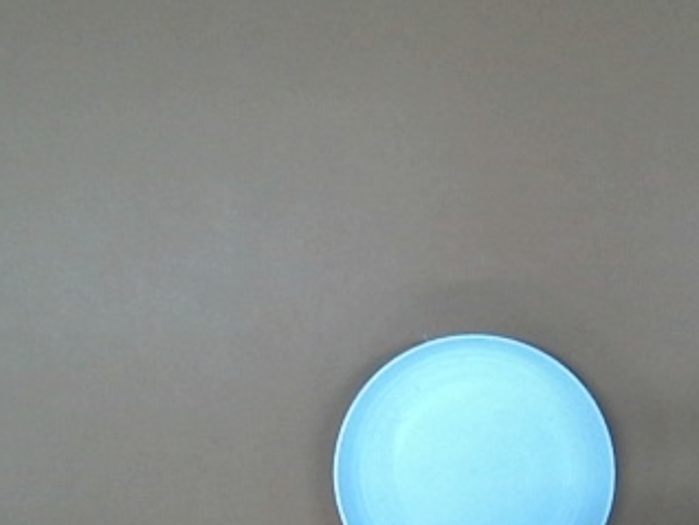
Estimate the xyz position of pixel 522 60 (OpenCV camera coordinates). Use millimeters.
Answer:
(126, -145, 628)

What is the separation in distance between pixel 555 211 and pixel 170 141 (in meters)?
0.285

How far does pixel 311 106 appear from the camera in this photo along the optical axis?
0.645 m

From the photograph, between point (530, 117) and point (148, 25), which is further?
point (148, 25)

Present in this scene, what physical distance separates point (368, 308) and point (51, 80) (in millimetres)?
286

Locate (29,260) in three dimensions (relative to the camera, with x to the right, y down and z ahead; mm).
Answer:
(-234, 1, 662)

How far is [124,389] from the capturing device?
2.115ft

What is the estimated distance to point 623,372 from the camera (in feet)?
1.964

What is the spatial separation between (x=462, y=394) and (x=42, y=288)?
32.0 centimetres

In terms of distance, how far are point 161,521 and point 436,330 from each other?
0.249m

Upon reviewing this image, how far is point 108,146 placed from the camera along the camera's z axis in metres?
0.661

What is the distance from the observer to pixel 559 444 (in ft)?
1.939

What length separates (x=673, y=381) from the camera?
59.3 centimetres

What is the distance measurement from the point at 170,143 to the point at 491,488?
1.127 feet

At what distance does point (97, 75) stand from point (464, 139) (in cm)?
27.2

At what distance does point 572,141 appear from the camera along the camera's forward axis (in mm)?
618

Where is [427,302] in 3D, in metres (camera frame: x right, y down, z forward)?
(0.058, 0.030, 0.621)

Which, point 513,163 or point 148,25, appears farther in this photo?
point 148,25

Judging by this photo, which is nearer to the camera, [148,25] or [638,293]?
[638,293]

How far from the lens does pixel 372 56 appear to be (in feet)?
2.106

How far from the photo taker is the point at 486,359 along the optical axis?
1.974ft
